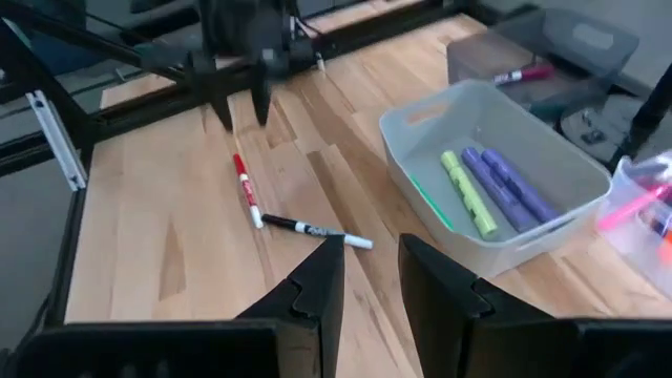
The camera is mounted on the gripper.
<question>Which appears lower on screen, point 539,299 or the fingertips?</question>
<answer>Point 539,299</answer>
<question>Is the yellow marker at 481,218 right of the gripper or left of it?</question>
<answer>Right</answer>
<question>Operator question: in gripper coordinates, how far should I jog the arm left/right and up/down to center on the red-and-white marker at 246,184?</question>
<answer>14 centimetres left and 9 centimetres down</answer>
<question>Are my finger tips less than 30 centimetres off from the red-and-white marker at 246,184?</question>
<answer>No</answer>
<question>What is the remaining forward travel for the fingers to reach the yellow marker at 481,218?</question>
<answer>22 centimetres</answer>
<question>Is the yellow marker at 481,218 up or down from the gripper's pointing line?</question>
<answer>Down</answer>
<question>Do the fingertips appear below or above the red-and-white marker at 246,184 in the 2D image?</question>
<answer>Below</answer>
